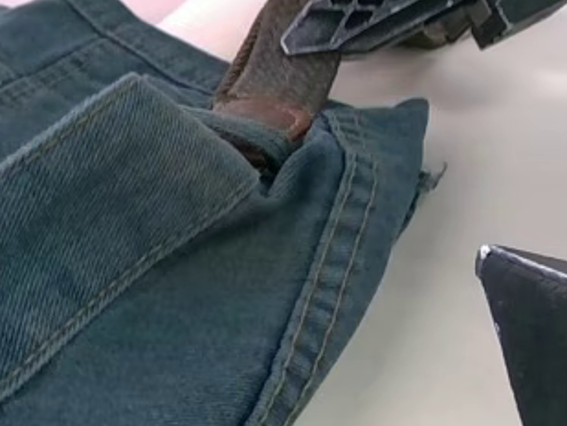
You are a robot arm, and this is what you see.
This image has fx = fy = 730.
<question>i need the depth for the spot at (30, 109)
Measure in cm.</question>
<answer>27.4</answer>
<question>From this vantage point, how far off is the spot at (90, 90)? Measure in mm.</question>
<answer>283</answer>
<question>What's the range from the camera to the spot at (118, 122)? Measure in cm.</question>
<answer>19.2</answer>
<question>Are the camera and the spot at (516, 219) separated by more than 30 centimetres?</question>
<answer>No.</answer>
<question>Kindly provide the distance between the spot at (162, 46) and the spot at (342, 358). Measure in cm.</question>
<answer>18.4</answer>
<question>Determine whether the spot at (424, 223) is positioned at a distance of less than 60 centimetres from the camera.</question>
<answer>Yes.</answer>
